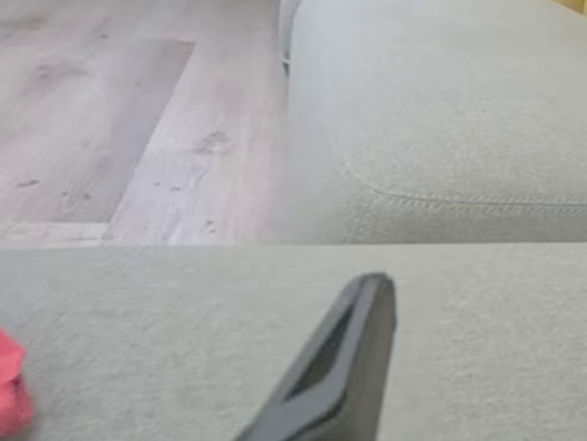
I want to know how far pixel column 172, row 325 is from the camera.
32.2 cm
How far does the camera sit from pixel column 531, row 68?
79.4 cm
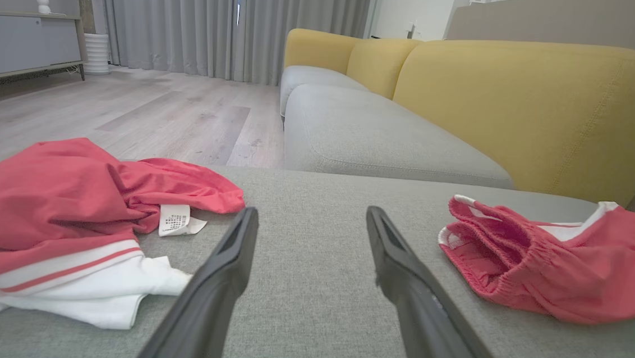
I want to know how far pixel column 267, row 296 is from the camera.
19.4 cm
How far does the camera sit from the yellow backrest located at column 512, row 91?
80.2 cm
